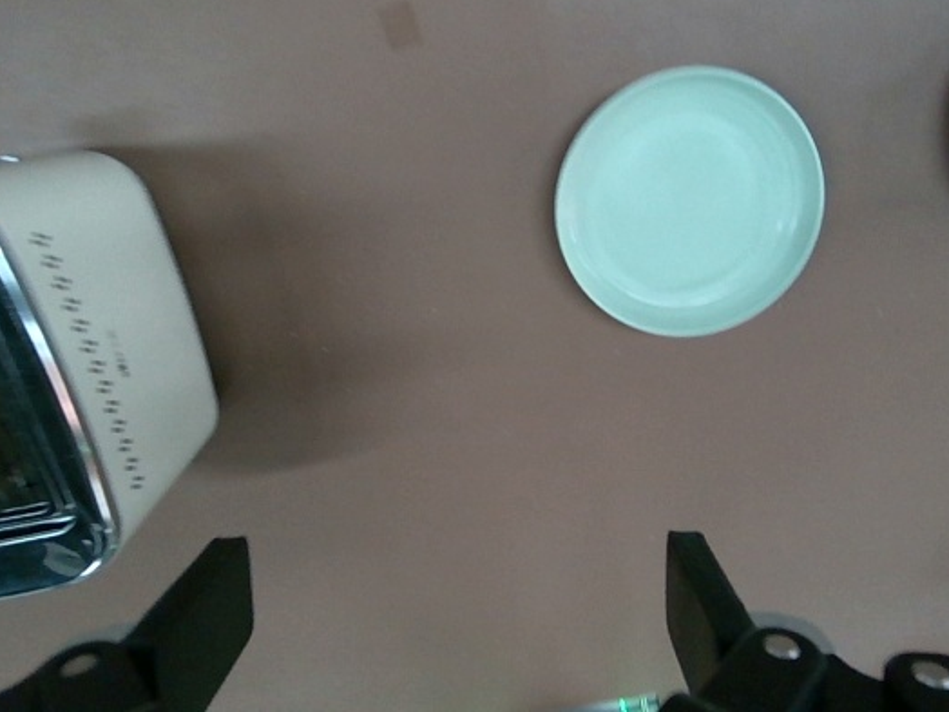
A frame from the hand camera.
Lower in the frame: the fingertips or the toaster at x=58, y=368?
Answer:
the fingertips
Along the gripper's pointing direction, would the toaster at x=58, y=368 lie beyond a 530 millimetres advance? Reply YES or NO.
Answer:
NO
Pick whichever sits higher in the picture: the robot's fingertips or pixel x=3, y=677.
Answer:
the robot's fingertips
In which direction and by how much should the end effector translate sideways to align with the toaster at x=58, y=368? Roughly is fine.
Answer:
238 millimetres to the left
